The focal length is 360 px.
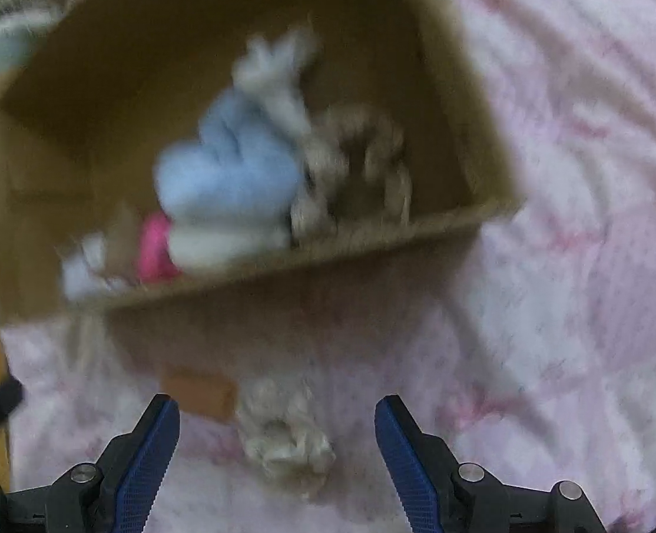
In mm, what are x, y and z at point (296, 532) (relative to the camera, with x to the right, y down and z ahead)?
(-11, 124, 137)

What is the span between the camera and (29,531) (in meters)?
0.043

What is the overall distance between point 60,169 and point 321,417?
27.5 cm

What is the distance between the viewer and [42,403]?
9.84 inches

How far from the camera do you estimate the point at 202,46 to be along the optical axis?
0.219 m

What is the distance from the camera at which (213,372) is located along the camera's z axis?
192mm

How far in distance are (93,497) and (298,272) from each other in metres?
0.146

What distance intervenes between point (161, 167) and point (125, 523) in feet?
0.591

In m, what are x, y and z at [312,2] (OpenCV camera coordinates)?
(-0.003, -0.173, 0.190)

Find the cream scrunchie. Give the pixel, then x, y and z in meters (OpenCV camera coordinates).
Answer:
(283, 446), at (-0.017, 0.075, 0.137)

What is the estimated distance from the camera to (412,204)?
0.571ft

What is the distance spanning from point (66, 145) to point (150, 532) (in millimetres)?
310

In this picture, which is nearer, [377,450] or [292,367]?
[377,450]

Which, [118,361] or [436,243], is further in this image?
[118,361]

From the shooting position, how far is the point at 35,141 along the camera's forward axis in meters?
0.208

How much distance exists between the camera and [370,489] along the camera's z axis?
13.9 cm

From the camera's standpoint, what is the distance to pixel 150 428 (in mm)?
86

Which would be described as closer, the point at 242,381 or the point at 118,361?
the point at 242,381
